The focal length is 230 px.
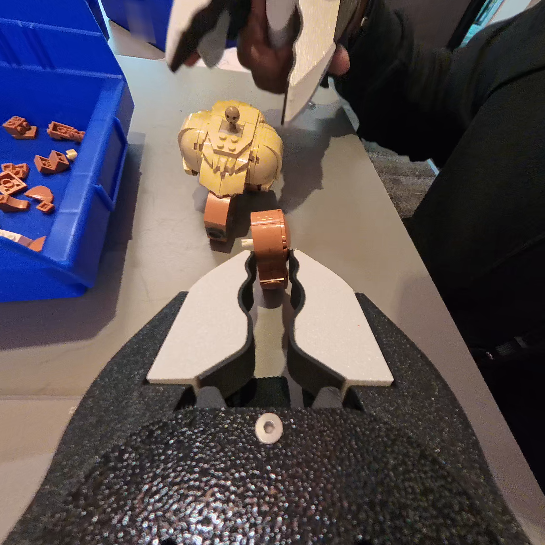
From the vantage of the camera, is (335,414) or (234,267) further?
(234,267)

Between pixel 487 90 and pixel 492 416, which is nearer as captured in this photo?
pixel 492 416

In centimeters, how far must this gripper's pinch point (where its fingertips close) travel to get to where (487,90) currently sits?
29.5

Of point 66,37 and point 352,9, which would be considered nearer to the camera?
point 352,9

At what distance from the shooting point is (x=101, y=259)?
0.174 m

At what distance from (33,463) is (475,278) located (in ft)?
1.060

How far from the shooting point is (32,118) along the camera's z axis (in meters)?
0.219

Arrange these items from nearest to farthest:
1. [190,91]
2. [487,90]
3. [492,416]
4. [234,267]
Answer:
[234,267] < [492,416] < [487,90] < [190,91]

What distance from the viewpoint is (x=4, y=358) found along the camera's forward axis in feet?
0.441

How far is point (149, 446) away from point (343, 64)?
0.771 feet

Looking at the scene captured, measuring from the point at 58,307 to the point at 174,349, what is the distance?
140 mm

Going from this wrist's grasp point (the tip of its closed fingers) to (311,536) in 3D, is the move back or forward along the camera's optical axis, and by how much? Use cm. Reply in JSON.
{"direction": "back", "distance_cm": 10.7}

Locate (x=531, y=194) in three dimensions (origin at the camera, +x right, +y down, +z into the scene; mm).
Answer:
(192, -58, 169)

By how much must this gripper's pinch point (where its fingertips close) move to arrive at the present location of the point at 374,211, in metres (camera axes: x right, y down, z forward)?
(0.113, -0.056, 0.108)

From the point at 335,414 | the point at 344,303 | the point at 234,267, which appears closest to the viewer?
the point at 335,414

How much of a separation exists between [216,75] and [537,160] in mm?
388

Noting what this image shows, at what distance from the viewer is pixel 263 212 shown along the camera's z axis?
0.132 metres

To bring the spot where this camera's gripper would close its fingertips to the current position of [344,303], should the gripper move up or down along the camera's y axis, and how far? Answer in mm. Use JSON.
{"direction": "down", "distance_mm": 23}

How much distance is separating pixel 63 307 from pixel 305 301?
0.547 feet

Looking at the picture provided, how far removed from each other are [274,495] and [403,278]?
21.3 cm

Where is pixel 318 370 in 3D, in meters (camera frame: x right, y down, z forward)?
(0.013, 0.028, 0.066)

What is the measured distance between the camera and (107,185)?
0.164 meters

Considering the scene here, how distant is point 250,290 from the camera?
105 millimetres

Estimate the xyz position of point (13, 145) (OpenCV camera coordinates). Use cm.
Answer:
(-23.8, -11.7, 21.0)

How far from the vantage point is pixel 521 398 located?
163 mm

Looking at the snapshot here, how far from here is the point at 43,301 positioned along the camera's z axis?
0.153m

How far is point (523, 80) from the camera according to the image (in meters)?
0.191
